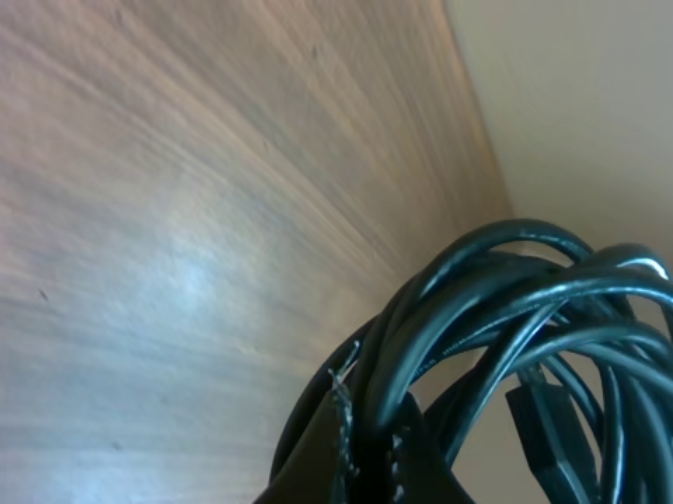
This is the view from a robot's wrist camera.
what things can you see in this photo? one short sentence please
there's a coiled bundle of black cable, dark gripper fingers, a wood-grain surface and a plain pale area beside it.

Work out how far point x=255, y=408 is from the camera's viewpoint. Measure in m. Answer in a sentence.
Seen from the camera, point x=255, y=408 lies at a depth of 0.410m.

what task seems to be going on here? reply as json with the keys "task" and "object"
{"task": "gripping or handling a coiled cable", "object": "black cable"}

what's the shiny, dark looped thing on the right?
a bundle of black cable

Can you see whether point x=599, y=349 or point x=9, y=125 is farther from the camera? Tell me briefly.
For point x=599, y=349 versus point x=9, y=125, the deeper object is point x=9, y=125.

Please determine how far apart point x=9, y=125 and point x=407, y=49 are. Measure in m. Tell me briefly.
The distance separating point x=9, y=125 and point x=407, y=49 is roughly 0.323m.

From the camera's point of view, which is nearer: point x=654, y=454 or the pale wall seen at x=651, y=114? Answer in a sentence.
Of point x=654, y=454 and the pale wall seen at x=651, y=114, nearest the camera position is point x=654, y=454.

